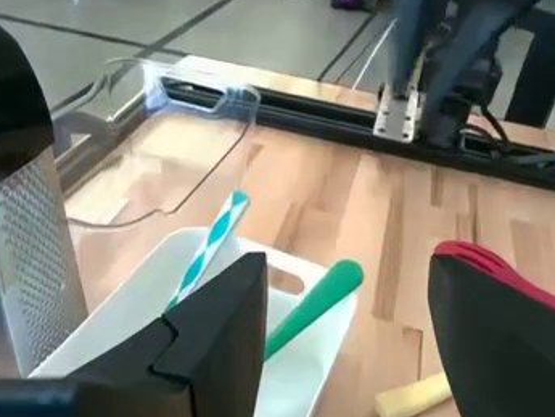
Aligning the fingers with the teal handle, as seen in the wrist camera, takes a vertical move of 4.7in down.
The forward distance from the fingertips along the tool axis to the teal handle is 7.8in.
